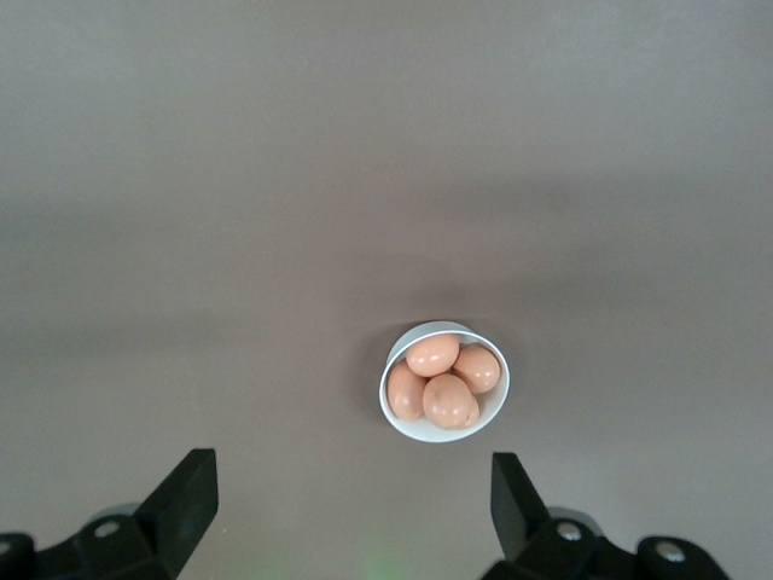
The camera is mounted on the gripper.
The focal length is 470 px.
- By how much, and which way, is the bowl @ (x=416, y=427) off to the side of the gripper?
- I'd say 3.8cm to the right.
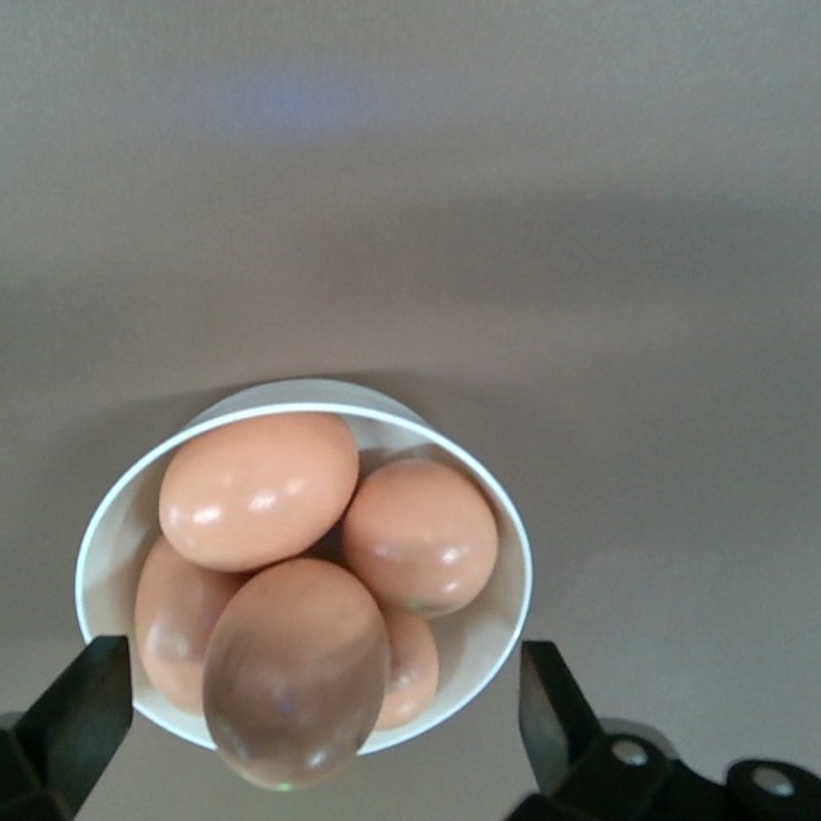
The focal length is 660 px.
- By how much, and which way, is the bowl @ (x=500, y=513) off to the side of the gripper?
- I'd say 4.4cm to the right.
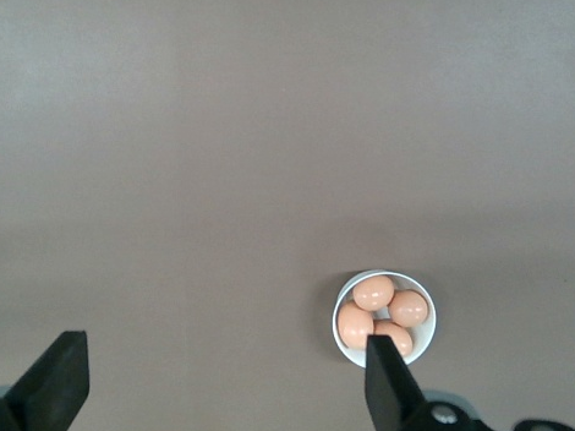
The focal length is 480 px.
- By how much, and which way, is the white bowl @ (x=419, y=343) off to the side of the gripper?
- I'd say 19.4cm to the right.
